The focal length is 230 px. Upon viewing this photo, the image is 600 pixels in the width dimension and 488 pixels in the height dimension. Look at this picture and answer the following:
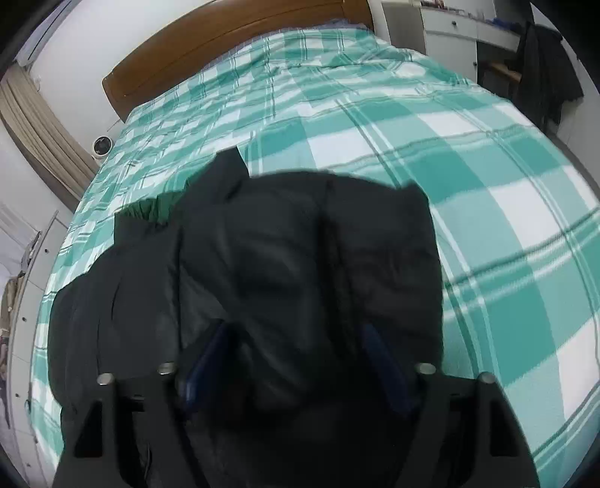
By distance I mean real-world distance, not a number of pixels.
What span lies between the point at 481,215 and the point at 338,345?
0.613ft

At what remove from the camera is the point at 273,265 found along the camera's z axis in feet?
0.44

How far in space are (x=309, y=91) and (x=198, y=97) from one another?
0.73m

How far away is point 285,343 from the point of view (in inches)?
4.40

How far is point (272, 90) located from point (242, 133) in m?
0.28

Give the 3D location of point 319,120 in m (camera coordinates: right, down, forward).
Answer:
(0.042, -0.232, 0.339)

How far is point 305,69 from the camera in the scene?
625 mm

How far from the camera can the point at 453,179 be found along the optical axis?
0.643ft

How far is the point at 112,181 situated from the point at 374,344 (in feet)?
3.07

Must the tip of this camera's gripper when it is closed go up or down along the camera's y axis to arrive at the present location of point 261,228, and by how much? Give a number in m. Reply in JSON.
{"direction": "up", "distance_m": 0.055}

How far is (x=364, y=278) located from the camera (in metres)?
0.13

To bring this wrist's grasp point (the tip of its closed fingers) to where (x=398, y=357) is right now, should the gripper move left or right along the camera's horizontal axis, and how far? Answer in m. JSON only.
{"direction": "right", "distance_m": 0.037}

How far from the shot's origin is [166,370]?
0.07 m

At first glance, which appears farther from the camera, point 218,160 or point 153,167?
point 153,167

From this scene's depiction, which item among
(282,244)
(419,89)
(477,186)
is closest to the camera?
(282,244)

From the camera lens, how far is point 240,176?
23.2 cm

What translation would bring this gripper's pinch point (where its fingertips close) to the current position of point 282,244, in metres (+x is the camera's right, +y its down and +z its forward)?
(-0.009, -0.044, 0.008)

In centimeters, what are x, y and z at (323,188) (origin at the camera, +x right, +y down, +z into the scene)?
(2.3, -5.8, 18.3)

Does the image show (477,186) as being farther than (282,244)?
Yes

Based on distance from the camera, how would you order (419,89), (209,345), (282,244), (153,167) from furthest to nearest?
(153,167) > (419,89) > (282,244) > (209,345)

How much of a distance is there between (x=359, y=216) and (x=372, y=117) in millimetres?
250

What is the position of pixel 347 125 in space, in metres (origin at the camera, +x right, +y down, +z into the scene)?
(0.079, -0.202, 0.304)

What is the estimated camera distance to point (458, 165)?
0.20m

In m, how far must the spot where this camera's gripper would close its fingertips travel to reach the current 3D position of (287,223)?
0.06

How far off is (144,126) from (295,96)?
3.133ft

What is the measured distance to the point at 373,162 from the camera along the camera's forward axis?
24.5 centimetres
